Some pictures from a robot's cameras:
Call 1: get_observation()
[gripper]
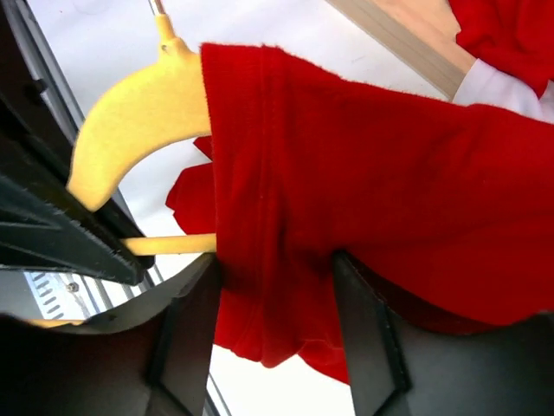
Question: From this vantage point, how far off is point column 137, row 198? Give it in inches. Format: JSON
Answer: {"value_in": 15.8}

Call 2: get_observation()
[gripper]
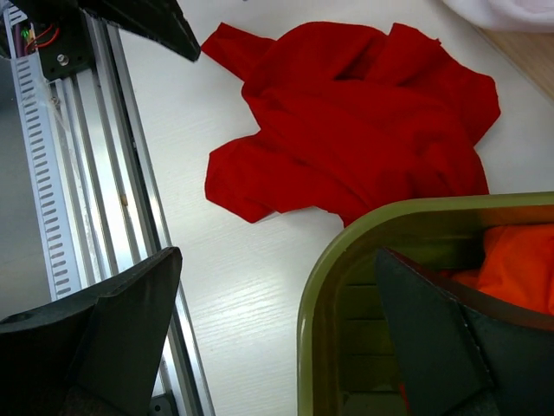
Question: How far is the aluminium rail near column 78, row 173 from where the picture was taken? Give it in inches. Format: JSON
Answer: {"value_in": 16.3}

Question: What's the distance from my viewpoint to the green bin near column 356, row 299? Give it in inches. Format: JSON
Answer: {"value_in": 12.7}

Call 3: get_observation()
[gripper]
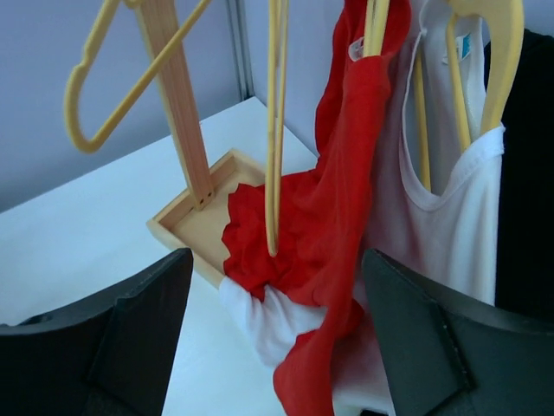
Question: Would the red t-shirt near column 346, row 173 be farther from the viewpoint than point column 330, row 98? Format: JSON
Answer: {"value": false}

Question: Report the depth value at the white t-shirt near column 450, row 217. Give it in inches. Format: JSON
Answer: {"value_in": 8.1}

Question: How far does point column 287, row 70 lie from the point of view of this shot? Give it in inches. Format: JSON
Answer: {"value_in": 27.6}

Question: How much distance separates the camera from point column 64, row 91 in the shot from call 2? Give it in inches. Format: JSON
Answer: {"value_in": 17.3}

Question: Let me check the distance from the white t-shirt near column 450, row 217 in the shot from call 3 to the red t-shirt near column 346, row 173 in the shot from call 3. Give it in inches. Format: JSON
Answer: {"value_in": 2.7}

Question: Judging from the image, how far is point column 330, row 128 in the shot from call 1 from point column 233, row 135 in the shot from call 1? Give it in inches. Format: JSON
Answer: {"value_in": 1.2}

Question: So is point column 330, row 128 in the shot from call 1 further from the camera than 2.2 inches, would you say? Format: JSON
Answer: {"value": true}

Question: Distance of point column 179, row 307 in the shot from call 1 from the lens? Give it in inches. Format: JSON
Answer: {"value_in": 3.3}

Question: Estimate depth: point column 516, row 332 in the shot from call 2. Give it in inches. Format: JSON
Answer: {"value_in": 2.4}

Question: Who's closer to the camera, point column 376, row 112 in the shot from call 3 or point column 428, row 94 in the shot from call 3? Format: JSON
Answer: {"value": "point column 376, row 112 in the shot from call 3"}

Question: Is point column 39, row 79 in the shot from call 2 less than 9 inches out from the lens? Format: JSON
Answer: {"value": false}

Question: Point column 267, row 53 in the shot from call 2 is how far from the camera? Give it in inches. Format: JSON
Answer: {"value_in": 13.3}

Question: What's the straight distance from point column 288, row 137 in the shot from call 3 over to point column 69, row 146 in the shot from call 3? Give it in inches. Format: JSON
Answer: {"value_in": 19.1}

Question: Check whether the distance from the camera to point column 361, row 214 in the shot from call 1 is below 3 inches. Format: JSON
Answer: {"value": false}

